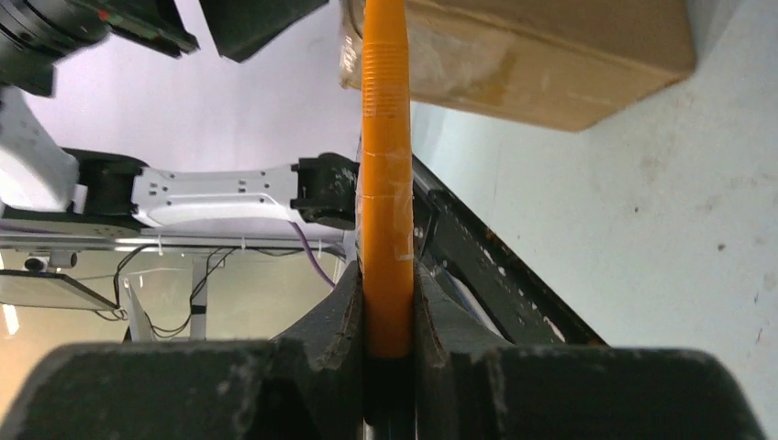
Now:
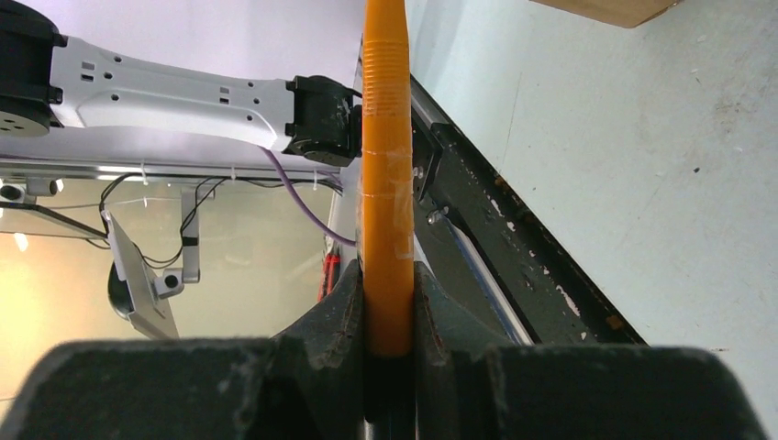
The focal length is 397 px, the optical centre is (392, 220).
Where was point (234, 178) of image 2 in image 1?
[244, 247]
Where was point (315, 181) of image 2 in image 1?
[319, 249]
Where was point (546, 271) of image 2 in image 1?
[534, 306]
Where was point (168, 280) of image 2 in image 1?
hidden
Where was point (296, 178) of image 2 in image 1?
[302, 246]
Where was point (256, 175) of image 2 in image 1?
[264, 244]
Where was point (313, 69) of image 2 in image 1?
[319, 148]
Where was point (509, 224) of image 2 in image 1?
[501, 269]
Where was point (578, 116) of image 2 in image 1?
[547, 176]
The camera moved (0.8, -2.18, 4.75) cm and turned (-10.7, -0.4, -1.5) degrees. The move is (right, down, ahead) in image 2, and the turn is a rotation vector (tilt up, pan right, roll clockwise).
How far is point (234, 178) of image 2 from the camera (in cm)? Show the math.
Same point in image 1: (244, 247)
Lens distortion: small
Without the rotation = (244, 247) rotated by (10.7, 0.4, 1.5) degrees = (247, 169)
Shift in x = 247 - 234 = 13 px
Pixels from centre = 247 - 392 = -145 px
Depth = (focal length * move right - pixels from centre * move ahead) / shift = (397 * 0.8 - (-145) * 4.75) / 13 = (317.6 - (-688.75)) / 13 = 1006.35 / 13 = 77.4 cm
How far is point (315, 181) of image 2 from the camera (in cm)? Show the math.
Same point in image 1: (319, 249)
Lens distortion: small
Without the rotation = (319, 249) rotated by (10.7, 0.4, 1.5) degrees = (322, 173)
Shift in y = 173 - 181 = -8 px, too small to triangulate
Depth by eye ~ 83.6 cm
